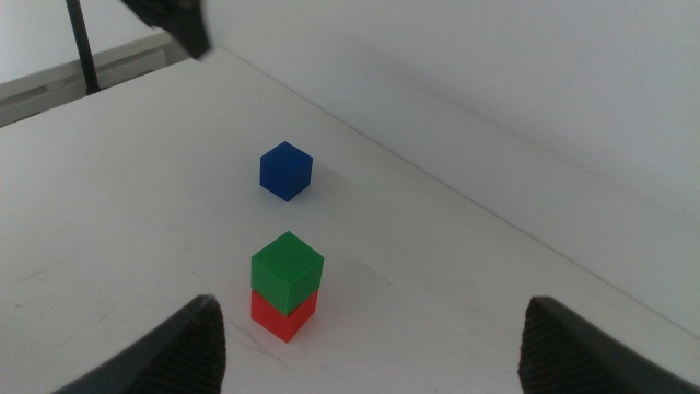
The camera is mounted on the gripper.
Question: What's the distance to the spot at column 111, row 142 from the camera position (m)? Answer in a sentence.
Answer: That's 0.692 m.

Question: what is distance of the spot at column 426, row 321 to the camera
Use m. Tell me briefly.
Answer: Estimated at 0.569 m.

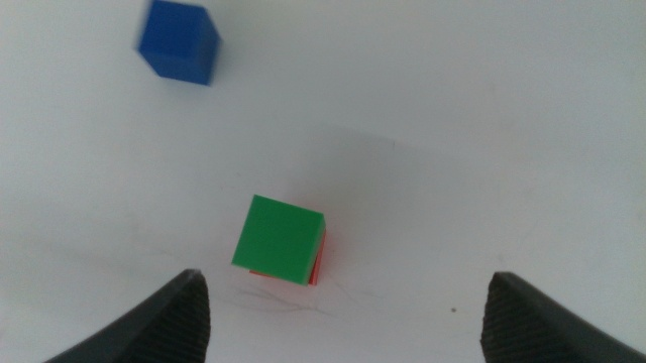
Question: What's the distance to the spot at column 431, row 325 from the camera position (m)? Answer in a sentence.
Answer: That's 0.389 m.

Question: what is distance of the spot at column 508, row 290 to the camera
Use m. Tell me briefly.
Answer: Estimated at 0.105 m.

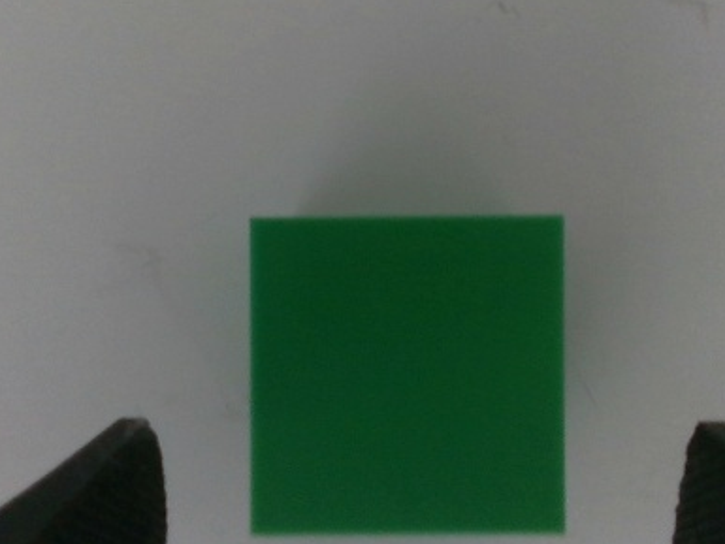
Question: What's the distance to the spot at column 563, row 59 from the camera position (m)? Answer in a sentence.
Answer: That's 0.180 m.

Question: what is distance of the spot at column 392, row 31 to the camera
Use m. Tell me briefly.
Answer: Estimated at 0.179 m.

